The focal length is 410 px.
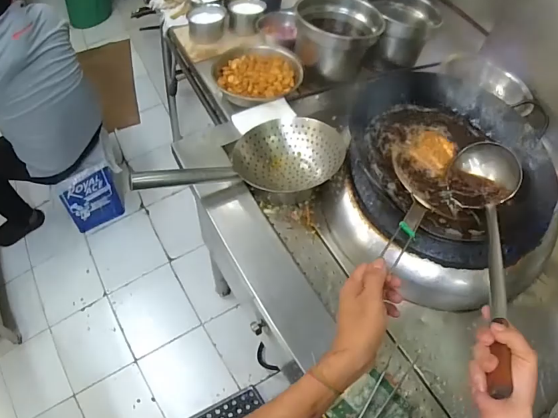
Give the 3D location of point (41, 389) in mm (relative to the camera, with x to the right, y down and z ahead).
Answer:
(-906, 607, 1221)

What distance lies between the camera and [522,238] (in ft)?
2.236

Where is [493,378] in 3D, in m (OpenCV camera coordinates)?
(0.219, 0.176, 0.361)

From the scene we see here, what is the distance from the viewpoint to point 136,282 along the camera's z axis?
1.506 metres

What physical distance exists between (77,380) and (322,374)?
1274 millimetres

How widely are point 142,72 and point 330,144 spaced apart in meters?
1.688

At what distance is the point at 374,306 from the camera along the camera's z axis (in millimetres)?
429

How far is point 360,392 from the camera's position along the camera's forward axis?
23.83 inches

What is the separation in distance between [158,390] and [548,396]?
3.973 feet

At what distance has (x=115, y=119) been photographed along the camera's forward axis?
76.48 inches

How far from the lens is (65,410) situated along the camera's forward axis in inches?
47.97

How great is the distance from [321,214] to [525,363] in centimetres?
55.9

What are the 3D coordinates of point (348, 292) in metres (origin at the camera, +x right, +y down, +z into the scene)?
(0.078, 0.094, 0.454)

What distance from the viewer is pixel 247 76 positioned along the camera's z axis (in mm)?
990

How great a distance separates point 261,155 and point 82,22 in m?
1.942

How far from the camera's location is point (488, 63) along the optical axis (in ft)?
3.493

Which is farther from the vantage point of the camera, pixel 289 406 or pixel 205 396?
pixel 205 396

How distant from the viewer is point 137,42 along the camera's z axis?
7.397 ft

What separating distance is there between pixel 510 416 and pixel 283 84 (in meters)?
0.878
